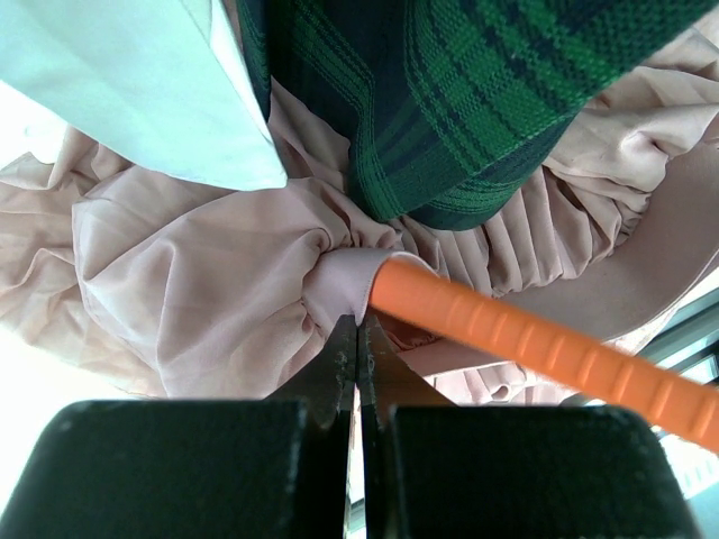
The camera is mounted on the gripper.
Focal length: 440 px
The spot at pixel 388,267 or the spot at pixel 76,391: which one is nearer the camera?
The spot at pixel 388,267.

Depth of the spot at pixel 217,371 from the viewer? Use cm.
About 17.0 centimeters.

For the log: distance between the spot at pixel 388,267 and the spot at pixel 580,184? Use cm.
About 12.8 centimeters.

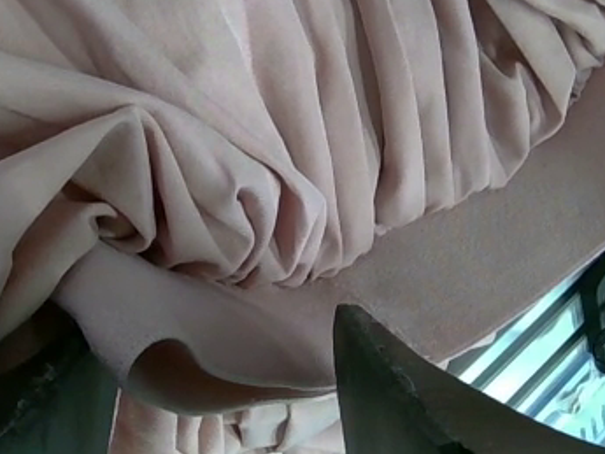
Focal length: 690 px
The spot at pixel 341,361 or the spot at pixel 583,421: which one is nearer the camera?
The spot at pixel 341,361.

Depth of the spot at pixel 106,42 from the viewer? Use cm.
About 13.0 centimeters.

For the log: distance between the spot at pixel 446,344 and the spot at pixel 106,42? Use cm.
About 13.0 centimeters.

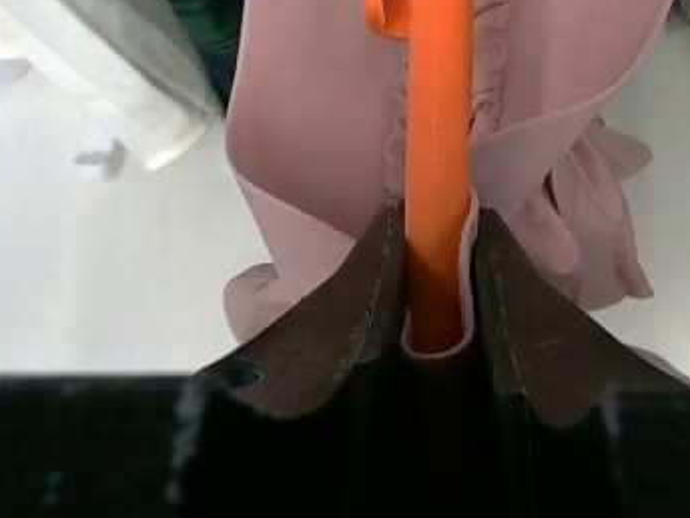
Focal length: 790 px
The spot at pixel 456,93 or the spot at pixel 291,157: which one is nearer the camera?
The spot at pixel 456,93.

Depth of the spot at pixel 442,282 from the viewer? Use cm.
About 13.0 centimeters.

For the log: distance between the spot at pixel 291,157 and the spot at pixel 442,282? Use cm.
About 9.1 centimeters.

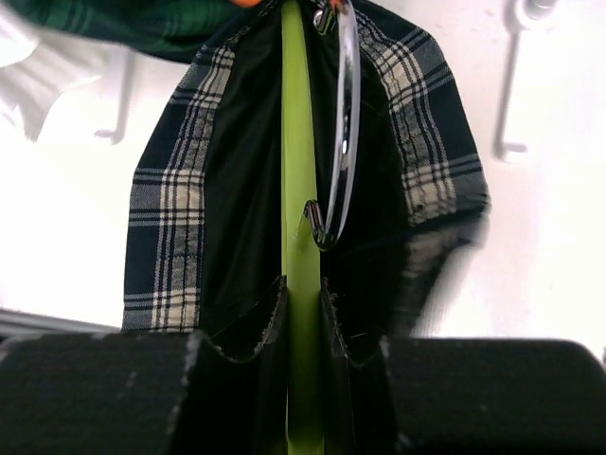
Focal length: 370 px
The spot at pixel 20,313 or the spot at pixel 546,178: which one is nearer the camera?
The spot at pixel 546,178.

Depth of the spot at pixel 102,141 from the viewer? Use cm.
About 54.4 centimeters.

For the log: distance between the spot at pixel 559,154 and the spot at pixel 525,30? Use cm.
About 16.7 centimeters.

